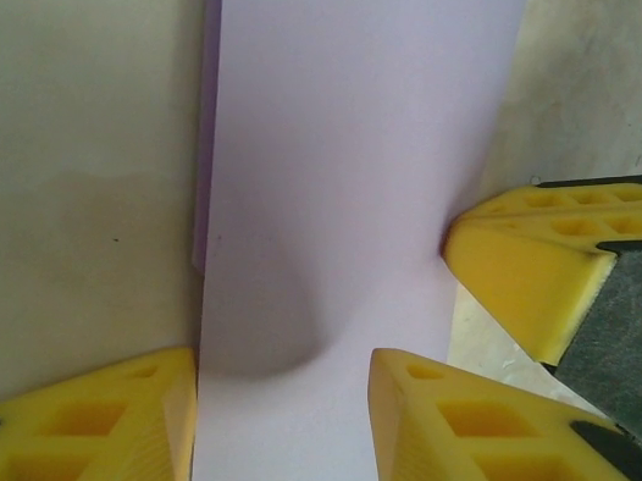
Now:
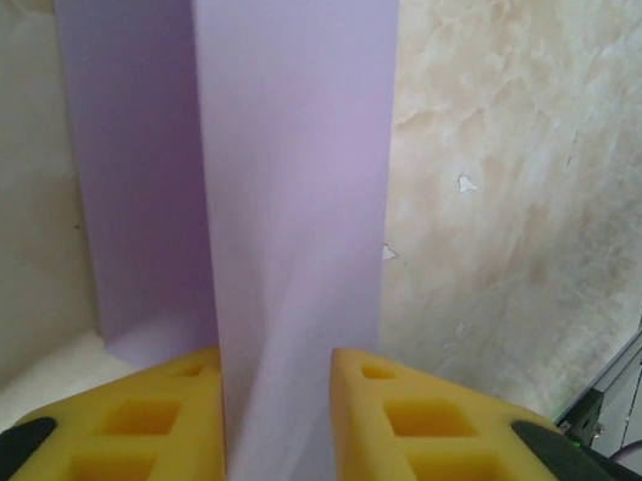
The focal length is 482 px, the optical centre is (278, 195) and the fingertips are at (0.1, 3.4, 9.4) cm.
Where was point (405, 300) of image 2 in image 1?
[470, 317]
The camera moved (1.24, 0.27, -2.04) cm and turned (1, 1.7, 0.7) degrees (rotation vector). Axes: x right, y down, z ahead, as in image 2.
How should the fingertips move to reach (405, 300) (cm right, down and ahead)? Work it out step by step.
Match in image 1: (470, 317)
Lens distortion: small
With the camera's turn undone = (470, 317) rotated by (-1, -1.7, -0.7) degrees = (456, 322)
Shift in x = 456 - 405 = 51 px
Pixels from centre = 456 - 278 = 178 px
Depth = (focal length · move right - pixels from centre · move ahead) / shift = (482 · 1.24 - 178 · (-2.04)) / 51 = (597.68 - (-363.12)) / 51 = 960.8 / 51 = 18.8 cm
Right of the camera = (x - centre x) · depth / focal length = (405 - 278) · 18.8 / 482 = 5.0 cm
Down from the camera = (y - centre y) · depth / focal length = (300 - 195) · 18.8 / 482 = 4.1 cm
From the fingertips = (right, down, depth) - fingertips = (5.0, 4.1, 18.8) - (0.1, 3.4, 9.4) = (4.9, 0.7, 9.4) cm
Between the fingers? no
